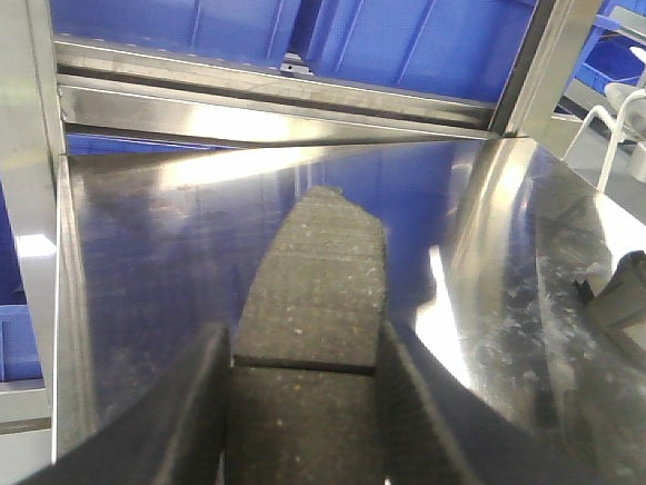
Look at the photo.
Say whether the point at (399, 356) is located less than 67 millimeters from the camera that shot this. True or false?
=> False.
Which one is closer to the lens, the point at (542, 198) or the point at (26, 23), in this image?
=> The point at (26, 23).
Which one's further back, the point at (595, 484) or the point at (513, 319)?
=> The point at (513, 319).
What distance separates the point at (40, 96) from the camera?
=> 512 millimeters.
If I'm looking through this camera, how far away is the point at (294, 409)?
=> 102 millimeters.
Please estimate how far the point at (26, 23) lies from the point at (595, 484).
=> 544 millimeters.
